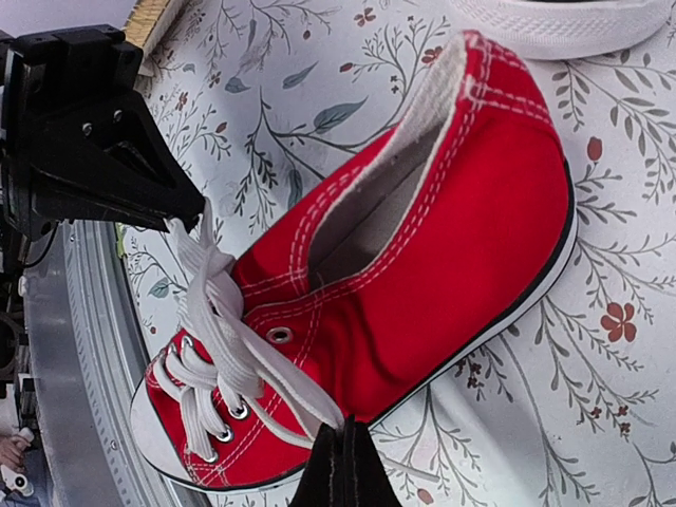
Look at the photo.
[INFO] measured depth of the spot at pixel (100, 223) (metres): 0.343
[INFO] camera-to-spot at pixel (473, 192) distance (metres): 0.081
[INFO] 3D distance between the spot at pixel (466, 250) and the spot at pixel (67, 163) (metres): 0.146
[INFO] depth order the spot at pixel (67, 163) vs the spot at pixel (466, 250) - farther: spot at pixel (67, 163)
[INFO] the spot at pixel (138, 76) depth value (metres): 0.352
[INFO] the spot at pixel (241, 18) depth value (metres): 0.246
